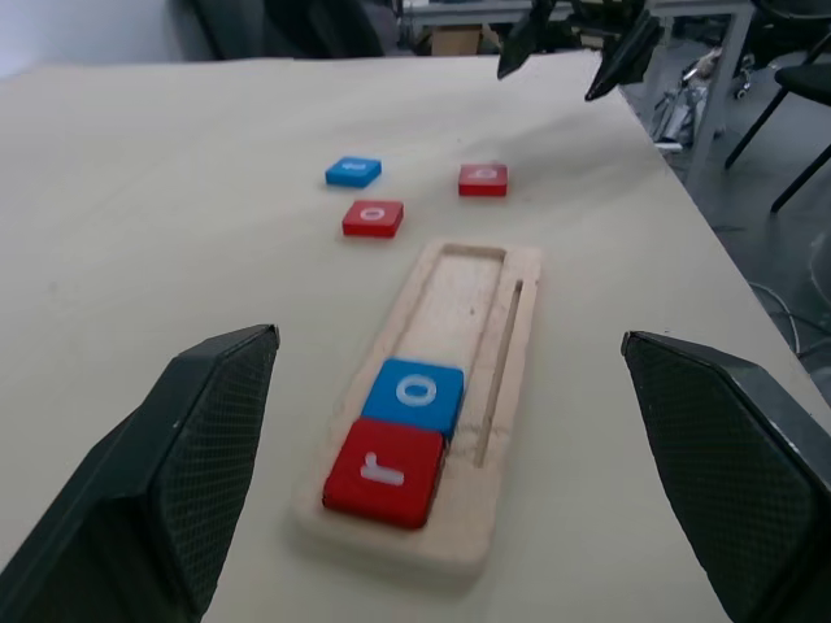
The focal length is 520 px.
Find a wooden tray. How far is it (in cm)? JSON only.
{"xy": [462, 310], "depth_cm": 23.9}
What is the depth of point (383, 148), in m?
0.429
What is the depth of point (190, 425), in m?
0.064
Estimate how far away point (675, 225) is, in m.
0.307
